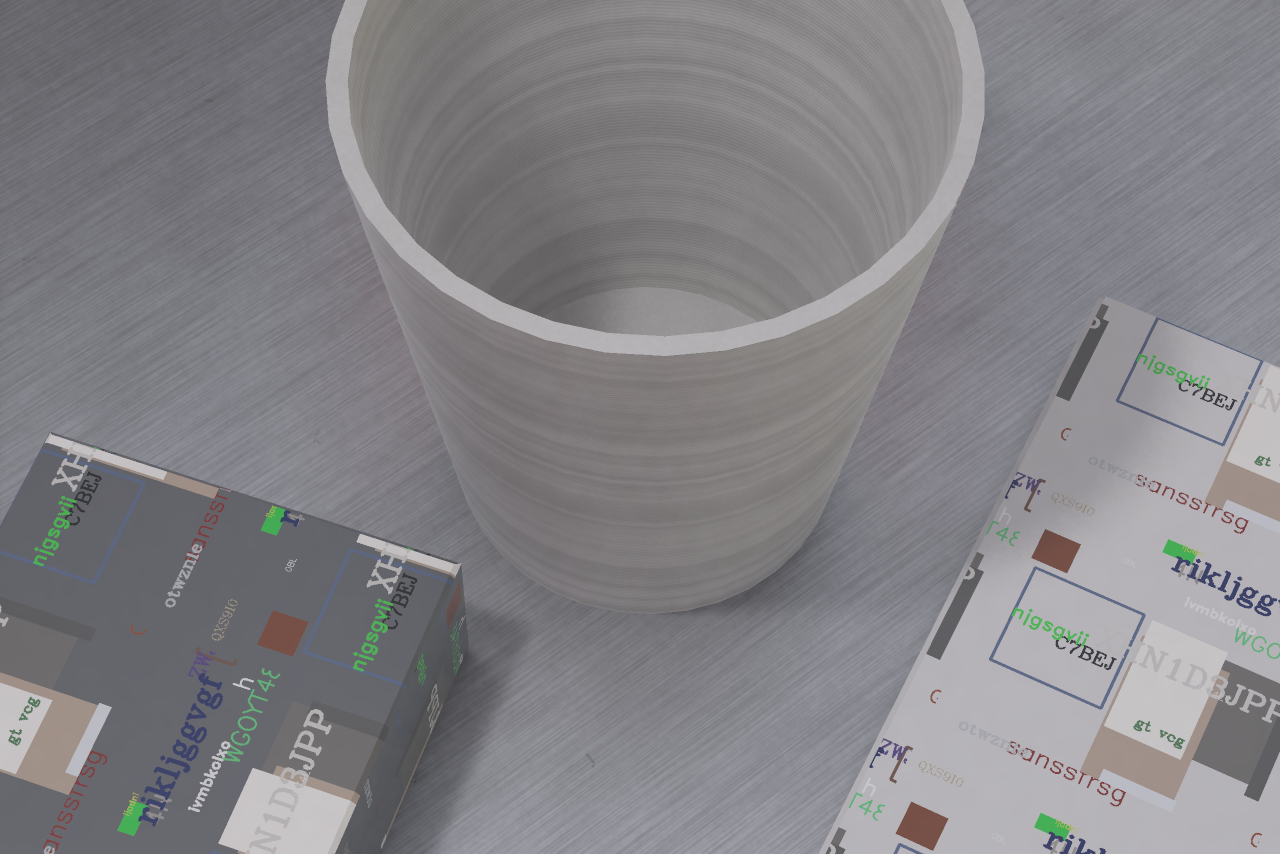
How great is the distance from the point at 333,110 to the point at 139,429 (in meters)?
0.108

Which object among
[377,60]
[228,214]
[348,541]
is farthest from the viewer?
[228,214]

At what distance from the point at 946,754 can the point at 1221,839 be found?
0.043 m

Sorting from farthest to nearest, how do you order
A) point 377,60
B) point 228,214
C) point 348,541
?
1. point 228,214
2. point 348,541
3. point 377,60

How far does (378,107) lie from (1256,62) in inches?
7.31

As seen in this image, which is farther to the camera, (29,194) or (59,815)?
(29,194)

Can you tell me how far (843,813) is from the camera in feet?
1.457

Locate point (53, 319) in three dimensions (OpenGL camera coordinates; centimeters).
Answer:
(-9.9, 1.8, -50.1)

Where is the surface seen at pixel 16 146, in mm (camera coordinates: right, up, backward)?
(-109, 49, -519)

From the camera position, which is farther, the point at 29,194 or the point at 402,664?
the point at 29,194

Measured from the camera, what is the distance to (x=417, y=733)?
17.79 inches

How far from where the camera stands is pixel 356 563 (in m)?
0.445

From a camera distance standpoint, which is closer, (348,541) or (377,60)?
(377,60)

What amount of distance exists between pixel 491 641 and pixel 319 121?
10.7 cm

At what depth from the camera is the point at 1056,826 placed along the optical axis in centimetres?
44.2

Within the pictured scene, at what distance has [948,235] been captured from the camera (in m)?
0.511

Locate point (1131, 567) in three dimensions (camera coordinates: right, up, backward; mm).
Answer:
(77, -22, -465)

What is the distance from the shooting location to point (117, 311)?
50.2 cm

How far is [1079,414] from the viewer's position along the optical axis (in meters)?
0.479

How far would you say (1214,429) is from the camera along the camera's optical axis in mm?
478

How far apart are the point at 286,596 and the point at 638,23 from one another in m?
0.102

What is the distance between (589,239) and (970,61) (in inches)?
3.97

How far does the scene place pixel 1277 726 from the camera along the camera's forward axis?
1.480 feet
